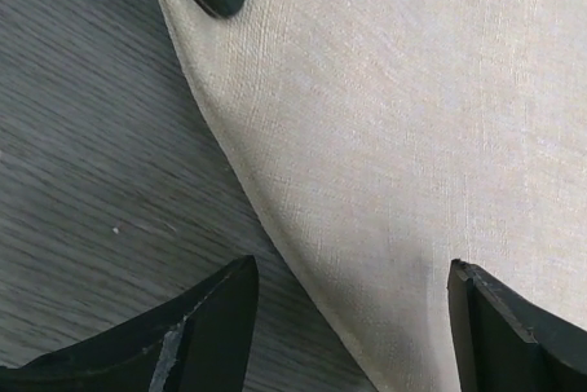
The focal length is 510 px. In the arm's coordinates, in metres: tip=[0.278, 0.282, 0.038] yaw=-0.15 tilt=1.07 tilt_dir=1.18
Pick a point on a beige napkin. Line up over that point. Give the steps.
Beige napkin: at (507, 89)
Spot straight below the gripper: (335, 280)
Offset right in the picture ≈ 0.073 m
Offset up in the picture ≈ 0.078 m
Picture right, in the arm's axes = (cos(yaw), sin(yaw)) = (cos(-0.15), sin(-0.15)) = (0.989, -0.149)
Picture up, in the arm's axes = (-sin(yaw), cos(yaw)) = (0.149, 0.989)
Move = offset right · picture right + offset up · picture up = 0.073 · (0.989, -0.149) + 0.078 · (0.149, 0.989) = (0.084, 0.066) m
New position = tip + move = (0.278, 0.282) + (0.084, 0.066) = (0.362, 0.348) m
Distance to move = √(0.084² + 0.066²) = 0.107 m
Lined up to begin with (within 0.02 m)? 0.107 ≥ 0.02, so no
